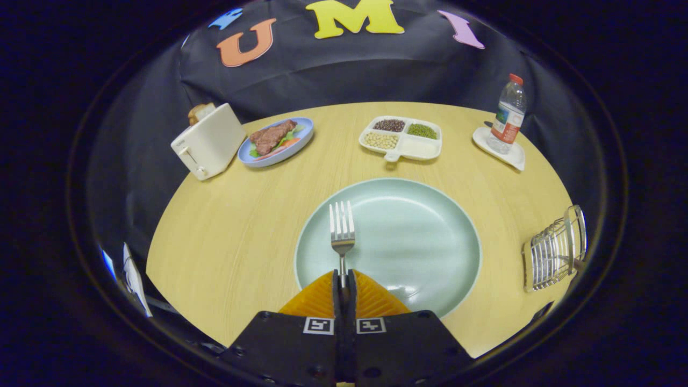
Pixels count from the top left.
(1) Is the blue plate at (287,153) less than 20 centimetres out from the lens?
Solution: no
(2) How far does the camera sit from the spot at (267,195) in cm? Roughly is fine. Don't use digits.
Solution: twenty-eight centimetres
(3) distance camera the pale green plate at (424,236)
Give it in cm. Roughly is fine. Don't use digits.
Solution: nineteen centimetres
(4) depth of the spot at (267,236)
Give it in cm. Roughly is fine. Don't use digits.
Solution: twenty-two centimetres
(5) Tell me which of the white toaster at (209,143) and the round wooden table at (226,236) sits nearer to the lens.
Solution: the round wooden table
